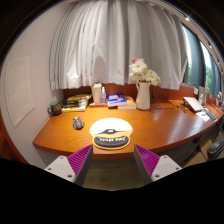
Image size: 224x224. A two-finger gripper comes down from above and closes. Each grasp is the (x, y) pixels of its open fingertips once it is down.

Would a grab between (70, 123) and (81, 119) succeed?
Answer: Yes

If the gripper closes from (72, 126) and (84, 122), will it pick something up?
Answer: Yes

